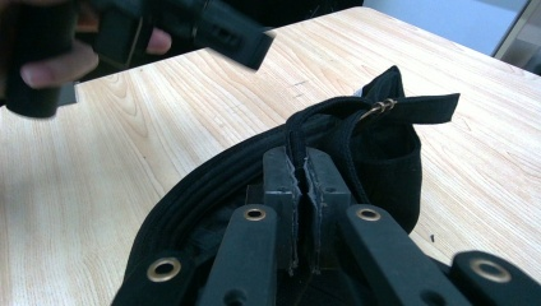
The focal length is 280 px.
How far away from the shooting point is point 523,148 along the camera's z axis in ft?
0.895

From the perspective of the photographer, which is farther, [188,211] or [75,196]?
[75,196]

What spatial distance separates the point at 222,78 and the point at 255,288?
1.072ft

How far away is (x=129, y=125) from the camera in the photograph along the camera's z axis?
0.286 m

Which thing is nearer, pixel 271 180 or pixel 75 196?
pixel 271 180

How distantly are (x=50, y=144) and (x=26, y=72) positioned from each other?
0.156 metres

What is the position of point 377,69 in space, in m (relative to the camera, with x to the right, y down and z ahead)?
(0.144, -0.112, 0.373)

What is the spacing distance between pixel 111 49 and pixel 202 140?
140mm

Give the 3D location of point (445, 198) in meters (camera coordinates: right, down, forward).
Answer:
(0.147, 0.038, 0.230)

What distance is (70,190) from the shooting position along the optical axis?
0.229 metres

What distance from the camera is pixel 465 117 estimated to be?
12.00 inches

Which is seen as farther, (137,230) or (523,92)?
(523,92)

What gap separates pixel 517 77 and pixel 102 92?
1.735 ft

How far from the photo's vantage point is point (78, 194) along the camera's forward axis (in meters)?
0.226

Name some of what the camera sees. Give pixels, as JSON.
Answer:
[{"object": "brass buckle", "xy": [383, 106]}]

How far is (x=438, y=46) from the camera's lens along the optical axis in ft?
1.392

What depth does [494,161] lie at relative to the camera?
0.260m

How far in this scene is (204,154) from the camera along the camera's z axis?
257 mm
